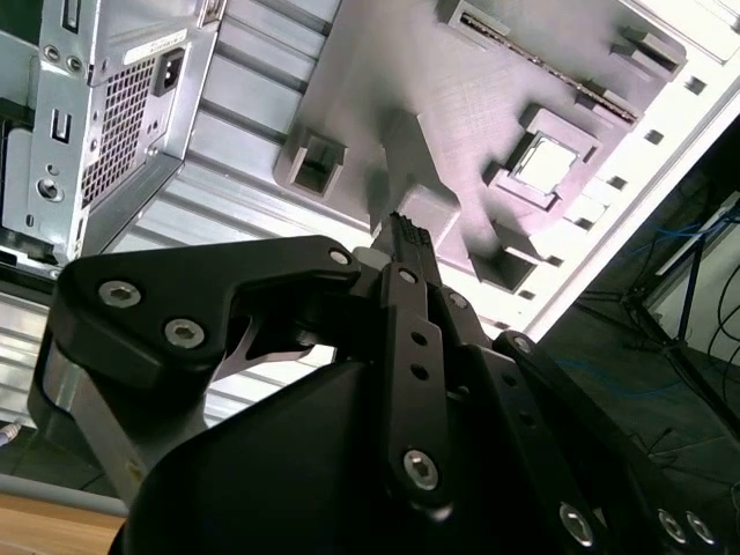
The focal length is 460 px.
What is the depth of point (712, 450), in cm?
198.1
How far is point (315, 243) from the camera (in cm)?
12.0
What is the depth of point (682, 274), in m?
1.26
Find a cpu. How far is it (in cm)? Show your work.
Pixel: (546, 162)
Opposite edges: (531, 187), (555, 143)
Size in pixels = sqrt((555 - 531)**2 + (187 - 143)**2) = 50 px
Actual size ~ 3.4 cm
Distance from the camera = focal length * actual size / size in pixels = 460 * 3.4 / 50 = 31.3 cm
